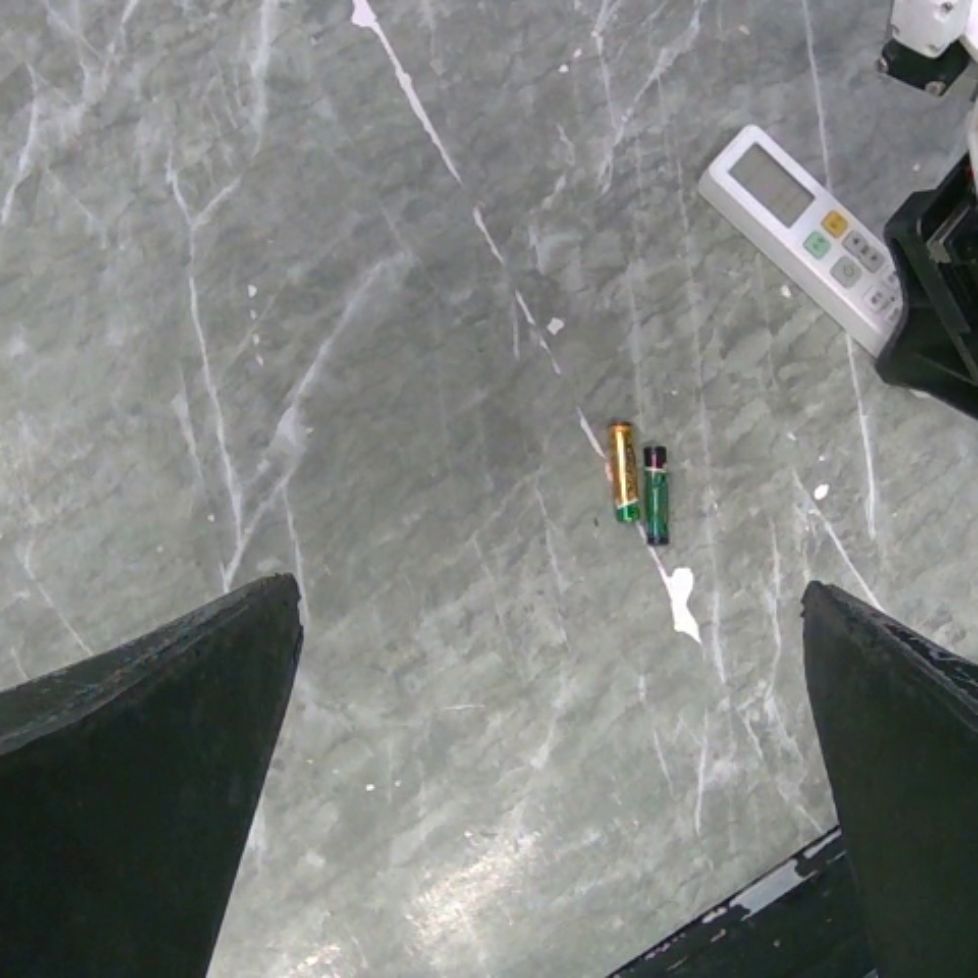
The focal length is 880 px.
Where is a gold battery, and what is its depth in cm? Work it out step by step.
Location: (624, 449)
Edges: (624, 422), (624, 522)
Apparent size = 522 - 422 = 100 px
True size ≈ 4.3 cm
Distance from the camera = focal length × true size / apparent size = 880 × 4.3 / 100 = 37.8 cm
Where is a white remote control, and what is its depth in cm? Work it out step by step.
Location: (767, 194)
Edges: (784, 270), (843, 208)
Apparent size = √((843 - 784)² + (270 - 208)²) = 86 px
True size ≈ 3.9 cm
Distance from the camera = focal length × true size / apparent size = 880 × 3.9 / 86 = 39.9 cm
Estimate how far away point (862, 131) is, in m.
0.429
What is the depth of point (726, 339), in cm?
40.3
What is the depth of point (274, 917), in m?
0.342
